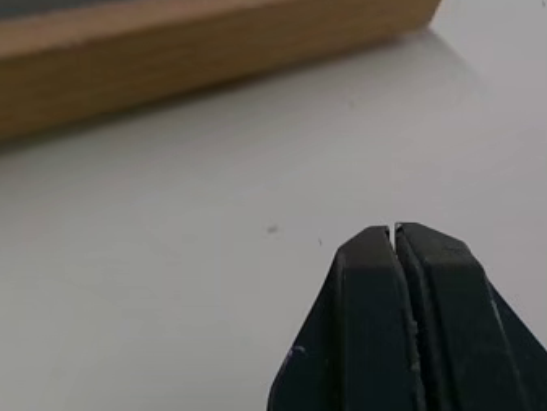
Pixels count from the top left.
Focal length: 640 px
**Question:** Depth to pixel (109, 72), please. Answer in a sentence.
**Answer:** The z-distance from the camera to pixel (109, 72) is 141 millimetres.

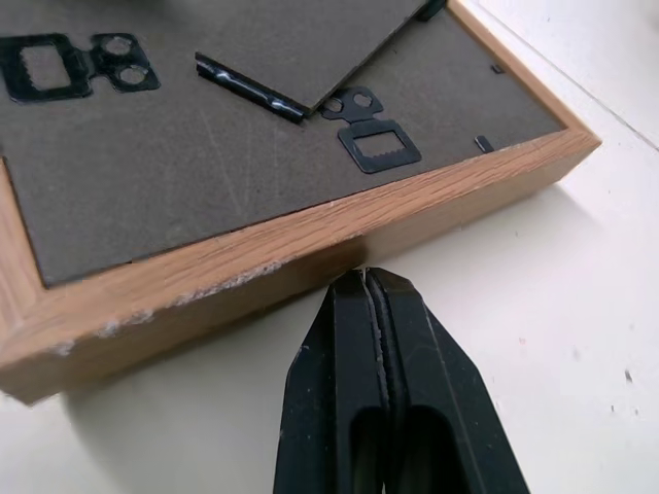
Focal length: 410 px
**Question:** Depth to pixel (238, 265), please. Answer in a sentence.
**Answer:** The z-distance from the camera to pixel (238, 265) is 74 millimetres.

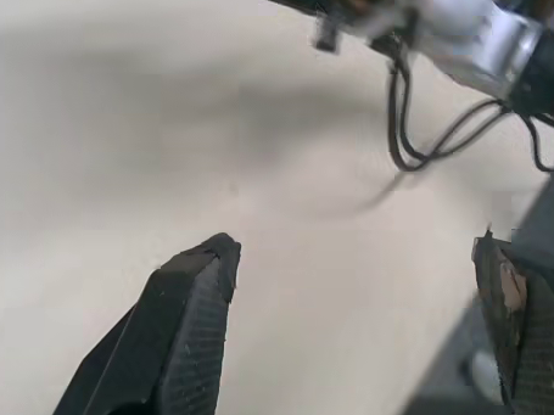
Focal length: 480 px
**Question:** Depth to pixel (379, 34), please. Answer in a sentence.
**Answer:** The z-distance from the camera to pixel (379, 34) is 295 millimetres.

